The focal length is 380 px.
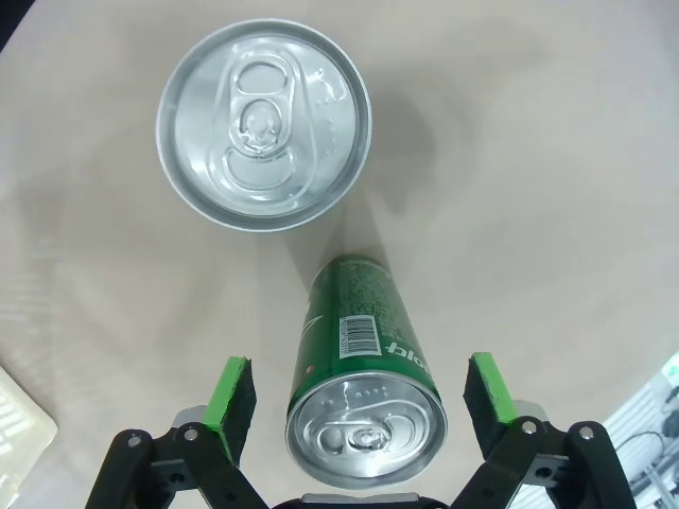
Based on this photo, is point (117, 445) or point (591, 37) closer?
point (117, 445)

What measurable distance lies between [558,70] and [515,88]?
3.6 cm

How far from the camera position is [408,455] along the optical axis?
0.383 feet

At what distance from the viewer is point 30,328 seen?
247 millimetres

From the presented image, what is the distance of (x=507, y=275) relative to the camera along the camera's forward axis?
0.237 metres

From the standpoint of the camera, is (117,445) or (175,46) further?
(175,46)

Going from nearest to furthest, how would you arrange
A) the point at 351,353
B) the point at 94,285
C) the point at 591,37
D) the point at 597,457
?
the point at 597,457 < the point at 351,353 < the point at 591,37 < the point at 94,285

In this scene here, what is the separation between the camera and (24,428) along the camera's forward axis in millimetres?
246

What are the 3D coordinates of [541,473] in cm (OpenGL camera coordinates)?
(5.8, -6.0, -8.7)

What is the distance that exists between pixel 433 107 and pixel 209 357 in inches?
8.56

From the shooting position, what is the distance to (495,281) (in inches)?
9.39

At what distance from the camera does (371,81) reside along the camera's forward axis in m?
0.197

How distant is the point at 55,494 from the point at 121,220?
41.7cm

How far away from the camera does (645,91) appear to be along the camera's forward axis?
0.634 ft

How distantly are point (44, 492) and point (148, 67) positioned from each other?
0.531m

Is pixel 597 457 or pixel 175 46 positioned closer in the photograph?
pixel 597 457

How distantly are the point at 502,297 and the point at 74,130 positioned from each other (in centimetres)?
30.5

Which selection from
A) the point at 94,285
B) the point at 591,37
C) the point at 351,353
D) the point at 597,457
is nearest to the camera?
the point at 597,457

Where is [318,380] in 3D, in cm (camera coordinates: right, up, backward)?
(-0.6, -3.5, -11.0)

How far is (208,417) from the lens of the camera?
0.335 ft

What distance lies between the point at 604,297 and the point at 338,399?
9.66 inches

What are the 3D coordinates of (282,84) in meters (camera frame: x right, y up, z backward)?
(-0.012, 0.038, -0.077)

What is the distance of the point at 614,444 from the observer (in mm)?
505
